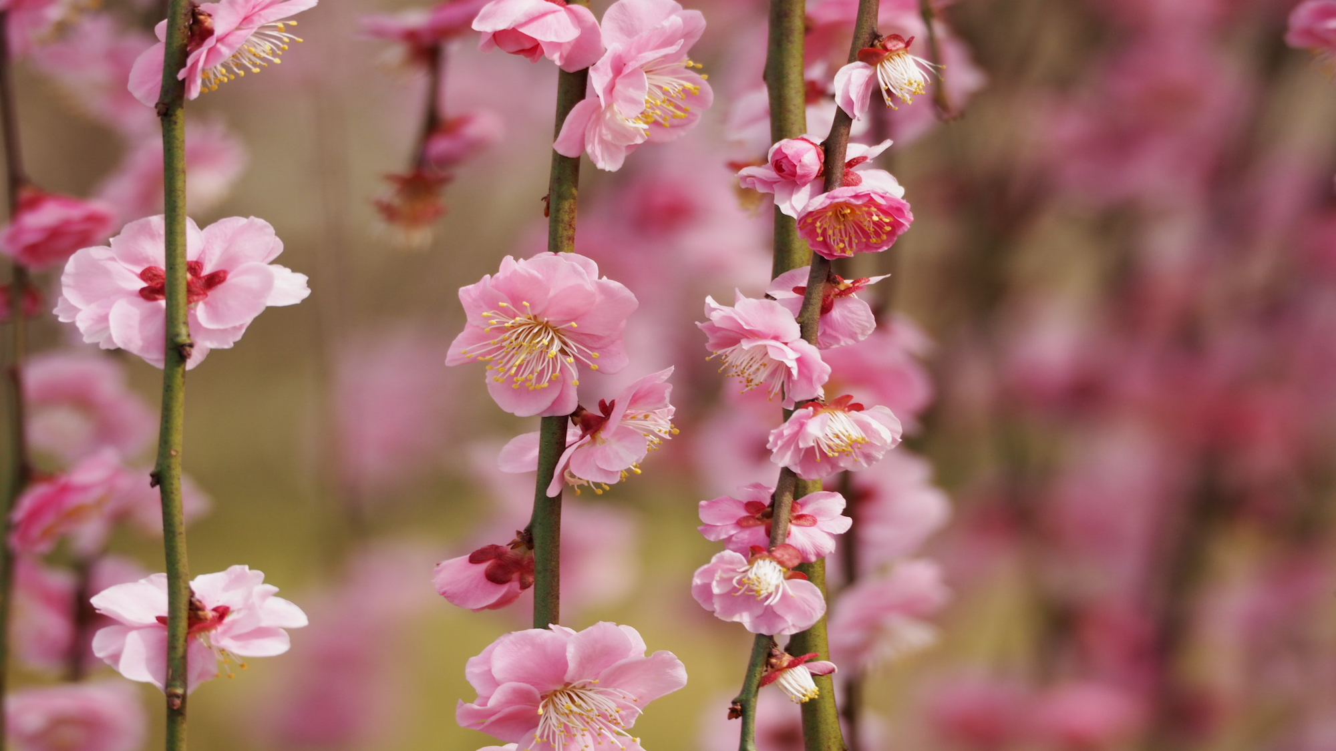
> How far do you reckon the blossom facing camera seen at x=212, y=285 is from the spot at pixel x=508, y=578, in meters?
About 0.050 m apart.
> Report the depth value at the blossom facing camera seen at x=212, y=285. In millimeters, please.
Roughly 197 mm from the viewpoint.
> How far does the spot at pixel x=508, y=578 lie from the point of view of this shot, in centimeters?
18.8 cm or so.
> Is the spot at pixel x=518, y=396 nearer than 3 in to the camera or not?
No
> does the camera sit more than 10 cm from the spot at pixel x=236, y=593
Yes
